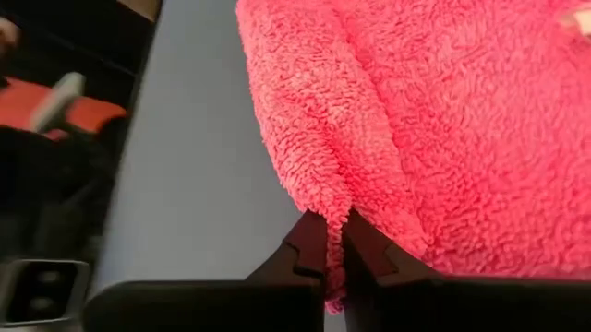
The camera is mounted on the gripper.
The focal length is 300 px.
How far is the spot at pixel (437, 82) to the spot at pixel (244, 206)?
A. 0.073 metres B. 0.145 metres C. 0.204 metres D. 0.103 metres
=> D.
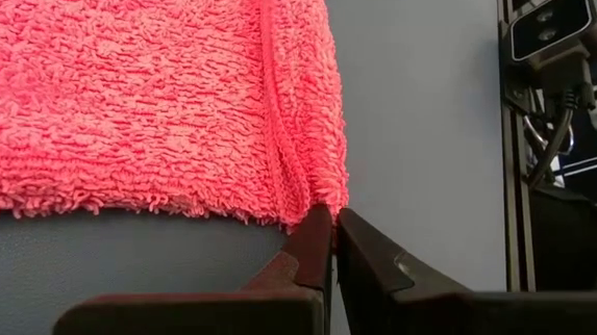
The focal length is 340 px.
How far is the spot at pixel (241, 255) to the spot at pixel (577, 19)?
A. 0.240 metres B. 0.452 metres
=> A.
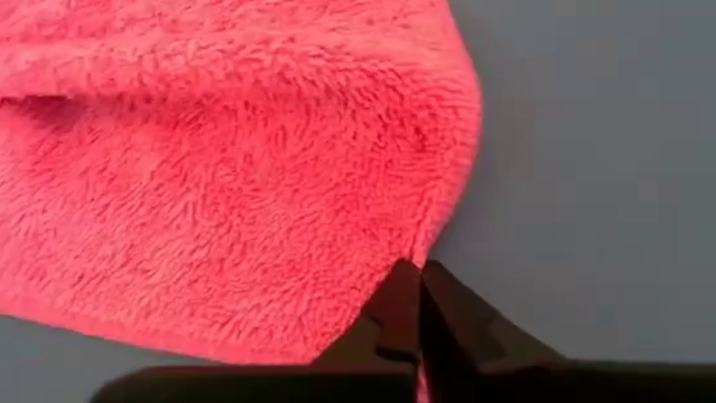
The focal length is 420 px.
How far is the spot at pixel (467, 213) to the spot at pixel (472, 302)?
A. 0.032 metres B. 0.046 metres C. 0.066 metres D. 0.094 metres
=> B.
